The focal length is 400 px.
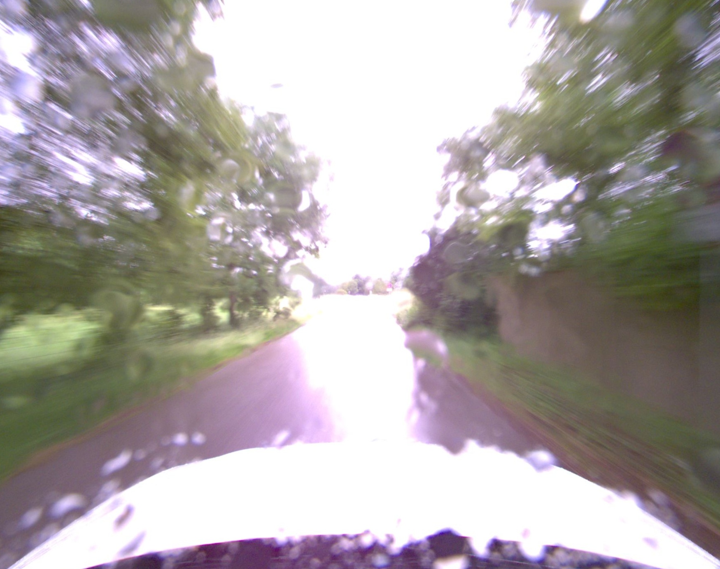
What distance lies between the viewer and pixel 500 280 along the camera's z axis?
424 inches

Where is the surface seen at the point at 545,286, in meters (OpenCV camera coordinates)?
(3.80, 0.05, 8.27)

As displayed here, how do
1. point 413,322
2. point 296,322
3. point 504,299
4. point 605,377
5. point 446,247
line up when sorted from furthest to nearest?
point 296,322 > point 413,322 > point 446,247 > point 504,299 > point 605,377

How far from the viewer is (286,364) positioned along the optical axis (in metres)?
8.88

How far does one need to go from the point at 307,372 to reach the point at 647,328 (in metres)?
5.58

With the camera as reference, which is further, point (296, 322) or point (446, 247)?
point (296, 322)

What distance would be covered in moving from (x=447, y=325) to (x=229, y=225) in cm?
842

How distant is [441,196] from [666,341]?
463 centimetres

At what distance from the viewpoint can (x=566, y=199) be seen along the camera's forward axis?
8.92 m

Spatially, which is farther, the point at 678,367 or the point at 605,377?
the point at 605,377

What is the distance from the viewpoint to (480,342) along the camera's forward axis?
36.0ft

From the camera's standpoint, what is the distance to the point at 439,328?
13711 mm

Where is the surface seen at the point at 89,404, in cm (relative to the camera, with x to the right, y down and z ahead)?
(-362, 159, 526)

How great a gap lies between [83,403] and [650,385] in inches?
293

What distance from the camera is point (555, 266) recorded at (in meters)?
8.33

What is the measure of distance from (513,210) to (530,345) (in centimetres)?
326

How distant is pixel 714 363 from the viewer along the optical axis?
423 cm

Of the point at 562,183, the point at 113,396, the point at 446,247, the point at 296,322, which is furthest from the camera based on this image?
the point at 296,322

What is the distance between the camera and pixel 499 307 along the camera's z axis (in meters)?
10.9

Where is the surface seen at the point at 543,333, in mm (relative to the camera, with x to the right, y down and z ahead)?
(3808, 1018, 8374)

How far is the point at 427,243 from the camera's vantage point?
13256 mm

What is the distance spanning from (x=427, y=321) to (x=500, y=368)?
24.4ft

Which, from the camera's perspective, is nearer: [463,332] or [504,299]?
[504,299]
